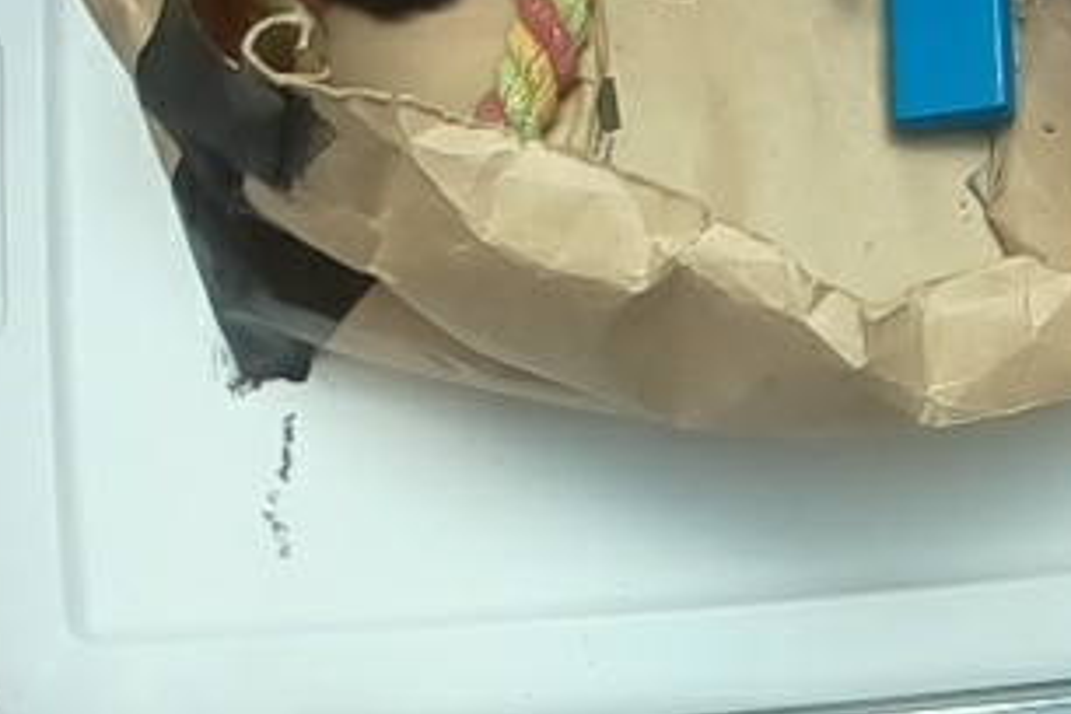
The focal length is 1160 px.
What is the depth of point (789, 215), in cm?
29.3
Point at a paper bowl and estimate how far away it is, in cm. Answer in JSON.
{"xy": [663, 292], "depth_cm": 18.9}
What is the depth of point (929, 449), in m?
0.29
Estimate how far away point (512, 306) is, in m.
0.20
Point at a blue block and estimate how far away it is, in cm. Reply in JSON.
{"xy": [946, 1], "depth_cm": 28.1}
